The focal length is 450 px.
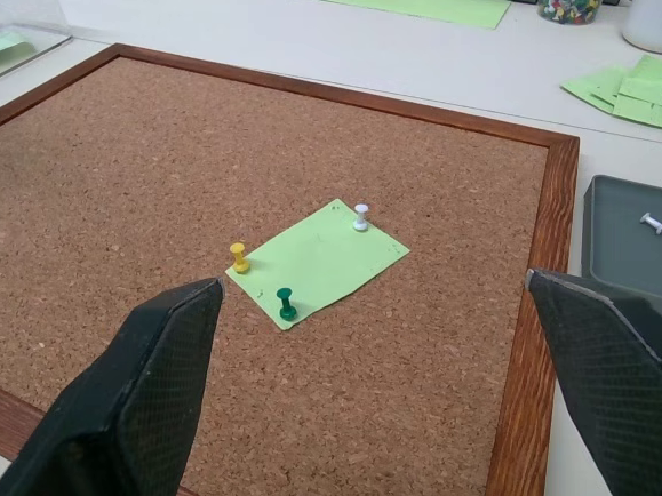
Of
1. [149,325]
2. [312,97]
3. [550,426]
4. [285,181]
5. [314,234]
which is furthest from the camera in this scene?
[312,97]

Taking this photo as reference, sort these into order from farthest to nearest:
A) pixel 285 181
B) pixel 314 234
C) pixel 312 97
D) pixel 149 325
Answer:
pixel 312 97
pixel 285 181
pixel 314 234
pixel 149 325

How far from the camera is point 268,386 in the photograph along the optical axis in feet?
0.591

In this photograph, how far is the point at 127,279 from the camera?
218mm

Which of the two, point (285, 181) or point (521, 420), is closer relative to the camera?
point (521, 420)

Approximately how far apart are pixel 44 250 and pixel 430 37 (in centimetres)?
38.5

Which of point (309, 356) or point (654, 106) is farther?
point (654, 106)

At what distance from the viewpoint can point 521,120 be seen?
33.9 cm

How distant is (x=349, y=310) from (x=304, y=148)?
0.130 metres

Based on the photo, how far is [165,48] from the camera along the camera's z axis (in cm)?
42.9

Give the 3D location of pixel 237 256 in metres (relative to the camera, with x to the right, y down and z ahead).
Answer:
(-0.044, 0.004, 0.214)

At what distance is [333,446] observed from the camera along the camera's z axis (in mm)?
164

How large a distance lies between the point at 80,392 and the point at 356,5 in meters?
0.535

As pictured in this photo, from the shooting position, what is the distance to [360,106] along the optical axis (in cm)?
32.6

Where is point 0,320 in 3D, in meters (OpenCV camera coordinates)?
(-0.149, 0.033, 0.202)

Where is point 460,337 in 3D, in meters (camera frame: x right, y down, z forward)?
(0.056, 0.039, 0.194)

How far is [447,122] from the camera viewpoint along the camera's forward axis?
1.012 feet

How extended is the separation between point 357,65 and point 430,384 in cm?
30.9

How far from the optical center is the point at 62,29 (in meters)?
0.446

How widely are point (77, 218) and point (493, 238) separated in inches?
8.88

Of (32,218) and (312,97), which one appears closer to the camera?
(32,218)

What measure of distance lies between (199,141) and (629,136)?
0.307 metres

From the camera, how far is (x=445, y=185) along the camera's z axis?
0.265 meters
